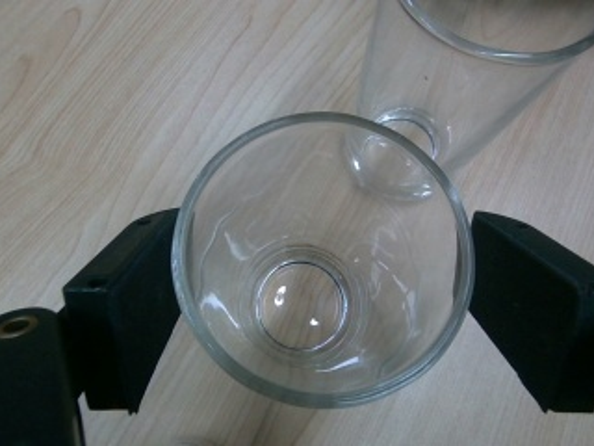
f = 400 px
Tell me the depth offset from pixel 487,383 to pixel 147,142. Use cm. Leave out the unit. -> 3.2
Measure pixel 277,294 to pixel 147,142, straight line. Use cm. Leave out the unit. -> 10.6
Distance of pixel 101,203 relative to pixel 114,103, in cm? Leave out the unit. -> 5.9
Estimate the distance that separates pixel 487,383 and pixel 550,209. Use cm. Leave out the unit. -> 9.5
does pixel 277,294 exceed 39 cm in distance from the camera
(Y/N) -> N
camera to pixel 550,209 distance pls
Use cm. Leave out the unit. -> 20.8
